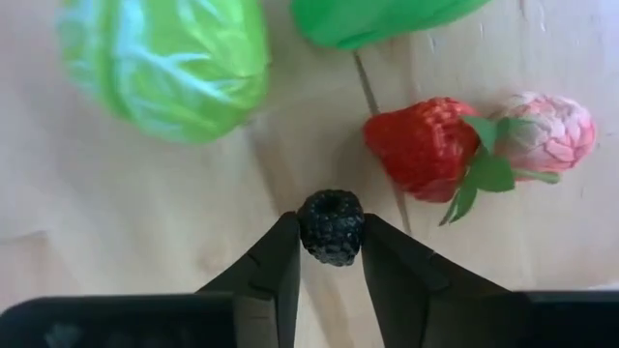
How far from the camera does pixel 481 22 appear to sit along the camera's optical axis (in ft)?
0.346

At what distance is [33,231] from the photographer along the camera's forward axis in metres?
0.125

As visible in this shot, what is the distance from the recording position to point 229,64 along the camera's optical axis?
7.0 cm

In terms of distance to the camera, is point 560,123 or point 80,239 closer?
point 560,123

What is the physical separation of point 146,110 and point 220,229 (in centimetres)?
6.4

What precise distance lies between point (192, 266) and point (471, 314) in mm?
108

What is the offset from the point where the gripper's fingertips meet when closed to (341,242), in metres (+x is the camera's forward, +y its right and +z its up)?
(-0.014, 0.000, -0.002)

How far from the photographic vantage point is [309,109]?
0.369 feet

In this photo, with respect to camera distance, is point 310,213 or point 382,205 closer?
point 310,213

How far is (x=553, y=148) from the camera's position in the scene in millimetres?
88

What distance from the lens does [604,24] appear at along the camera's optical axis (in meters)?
0.106

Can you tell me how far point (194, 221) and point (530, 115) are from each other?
0.121 meters

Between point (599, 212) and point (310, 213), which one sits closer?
point (310, 213)

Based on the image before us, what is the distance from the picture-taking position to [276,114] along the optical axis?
113 millimetres

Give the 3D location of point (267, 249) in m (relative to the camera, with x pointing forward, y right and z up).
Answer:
(0.077, -0.010, -0.018)

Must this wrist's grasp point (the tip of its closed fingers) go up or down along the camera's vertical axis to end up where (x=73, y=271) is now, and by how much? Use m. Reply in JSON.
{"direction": "down", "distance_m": 0.021}

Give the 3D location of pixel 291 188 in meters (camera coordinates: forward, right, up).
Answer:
(0.119, -0.006, -0.005)

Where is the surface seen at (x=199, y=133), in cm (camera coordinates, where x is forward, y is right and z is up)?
(7.9, -2.7, 1.0)

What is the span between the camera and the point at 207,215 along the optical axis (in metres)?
0.122

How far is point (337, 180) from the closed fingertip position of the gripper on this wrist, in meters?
0.019

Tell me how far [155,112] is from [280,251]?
4.3cm

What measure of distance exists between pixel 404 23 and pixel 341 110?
1.48 inches

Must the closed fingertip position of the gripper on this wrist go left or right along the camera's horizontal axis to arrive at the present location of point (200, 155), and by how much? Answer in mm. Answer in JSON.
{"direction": "left", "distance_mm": 50}

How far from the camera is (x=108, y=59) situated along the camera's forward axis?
0.214 ft

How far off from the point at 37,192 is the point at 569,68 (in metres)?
0.202
